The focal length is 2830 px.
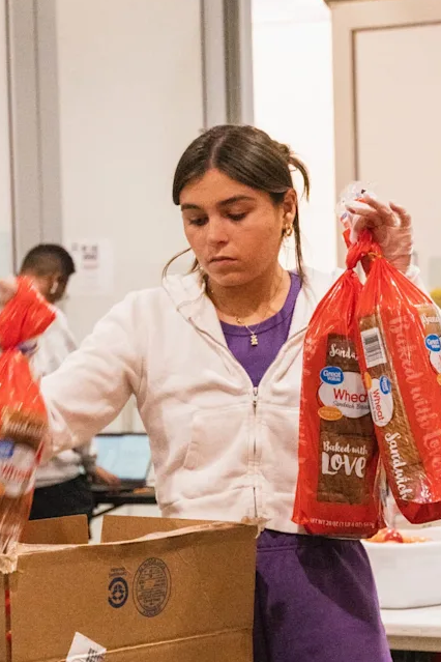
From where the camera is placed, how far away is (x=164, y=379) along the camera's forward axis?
421 cm

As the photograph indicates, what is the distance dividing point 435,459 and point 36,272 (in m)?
6.09

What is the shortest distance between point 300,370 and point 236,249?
21 cm

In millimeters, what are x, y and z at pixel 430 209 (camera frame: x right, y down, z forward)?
(992, -573, 13397)

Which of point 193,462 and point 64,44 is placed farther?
point 64,44

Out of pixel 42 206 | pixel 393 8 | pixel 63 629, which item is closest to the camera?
pixel 63 629

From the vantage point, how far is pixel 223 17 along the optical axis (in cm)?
1127

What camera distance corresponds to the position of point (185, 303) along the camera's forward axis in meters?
4.29

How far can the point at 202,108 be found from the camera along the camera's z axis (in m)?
11.2

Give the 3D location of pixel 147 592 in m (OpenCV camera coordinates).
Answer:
(-0.10, 0.36, 3.86)

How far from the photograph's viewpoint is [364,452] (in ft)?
13.5

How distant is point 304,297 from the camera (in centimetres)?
434

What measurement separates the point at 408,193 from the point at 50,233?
3.29m

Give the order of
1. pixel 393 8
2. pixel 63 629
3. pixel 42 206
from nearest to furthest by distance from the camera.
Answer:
pixel 63 629
pixel 42 206
pixel 393 8

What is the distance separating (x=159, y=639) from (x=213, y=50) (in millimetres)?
7490

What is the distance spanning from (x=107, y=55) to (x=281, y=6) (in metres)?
5.94

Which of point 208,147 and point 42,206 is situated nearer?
point 208,147

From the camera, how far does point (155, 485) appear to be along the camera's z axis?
437 cm

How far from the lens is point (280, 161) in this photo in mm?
4218

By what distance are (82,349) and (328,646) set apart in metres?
0.58

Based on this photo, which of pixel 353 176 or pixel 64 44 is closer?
pixel 64 44

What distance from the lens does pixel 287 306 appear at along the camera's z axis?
14.2 feet

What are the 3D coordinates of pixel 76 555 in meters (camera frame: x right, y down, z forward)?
(-0.19, 0.29, 3.68)
